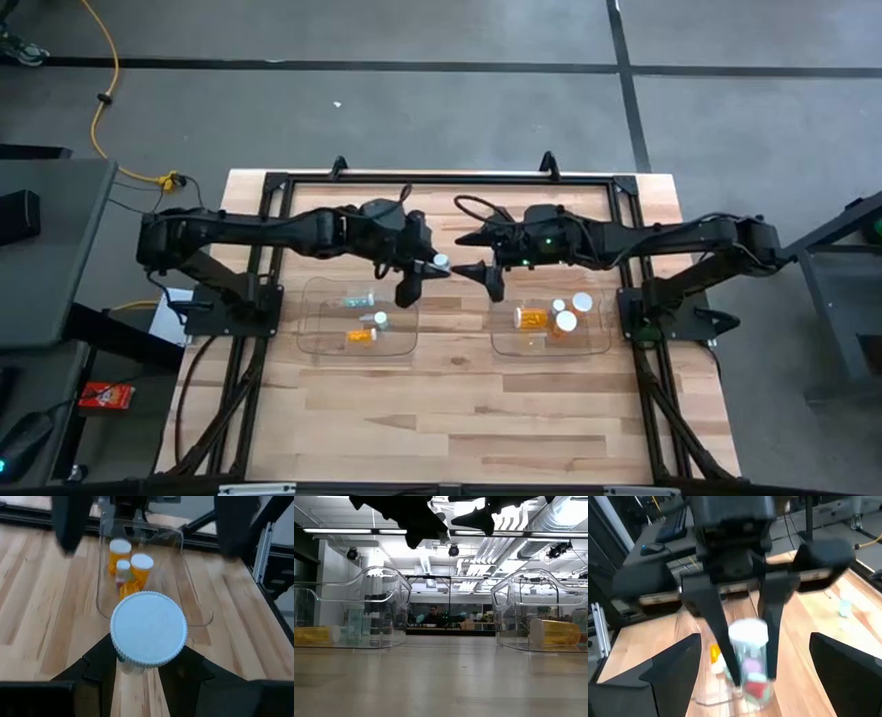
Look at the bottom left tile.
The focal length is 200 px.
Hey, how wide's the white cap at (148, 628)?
2.8 cm.
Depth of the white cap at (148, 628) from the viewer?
7.1 cm.
